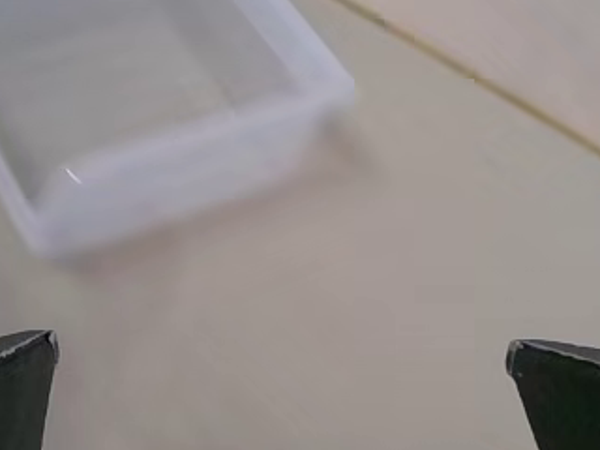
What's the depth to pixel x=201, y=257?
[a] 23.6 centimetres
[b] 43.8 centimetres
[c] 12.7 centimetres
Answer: a
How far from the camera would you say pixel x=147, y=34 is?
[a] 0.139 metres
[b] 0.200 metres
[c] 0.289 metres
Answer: c
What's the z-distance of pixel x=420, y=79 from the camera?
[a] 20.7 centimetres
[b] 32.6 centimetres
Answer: b
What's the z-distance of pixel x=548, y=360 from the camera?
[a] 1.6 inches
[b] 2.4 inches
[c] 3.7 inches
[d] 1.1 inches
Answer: c
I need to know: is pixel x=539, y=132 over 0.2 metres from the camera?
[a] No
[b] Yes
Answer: b
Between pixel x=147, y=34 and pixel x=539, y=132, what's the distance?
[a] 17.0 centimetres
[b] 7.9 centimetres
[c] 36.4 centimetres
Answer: a
